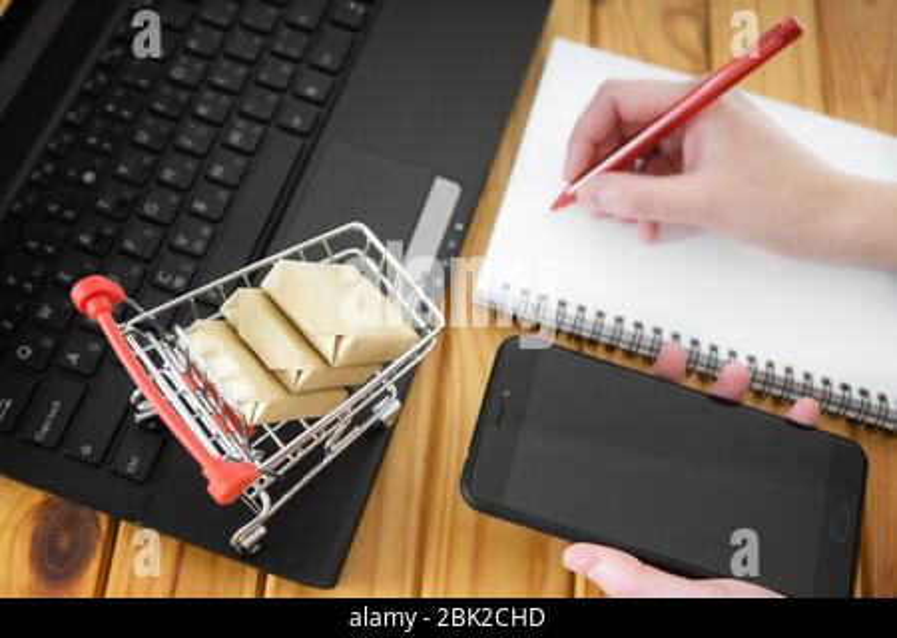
How far is the black smartphone at (666, 475) located from the brown paper box at (254, 377), in cm? Tell me briefly.
It's about 17.0cm.
How far is the shift key at (100, 417) located from the shopping cart metal basket at (208, 399), in cm? Tell me briefly.
It's about 6.7cm.
For a two-finger grasp, how wide is the shopping cart metal basket, in cm? Tell me briefly.
It measures about 9.6cm.
Which is greater in size, the black smartphone or the shift key at (100, 417)? Tell me briefly.
It's the black smartphone.
